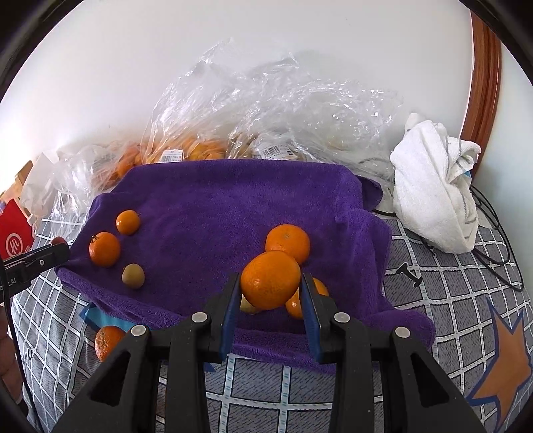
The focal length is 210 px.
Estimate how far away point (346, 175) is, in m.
0.226
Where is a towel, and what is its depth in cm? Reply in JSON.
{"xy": [208, 215], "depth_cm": 23.4}
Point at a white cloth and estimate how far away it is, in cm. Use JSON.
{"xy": [433, 203], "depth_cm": 16.4}
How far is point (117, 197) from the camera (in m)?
0.234
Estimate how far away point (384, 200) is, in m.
0.242
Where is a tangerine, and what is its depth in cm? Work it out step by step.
Pixel: (270, 278)
Edges: (247, 301), (293, 258)
Span in pixels = sqrt((293 - 247)^2 + (301 - 258)^2) = 63 px
True span ≈ 3.4 cm
Distance from the camera = focal length * true span / span in pixels = 210 * 3.4 / 63 = 11.3 cm
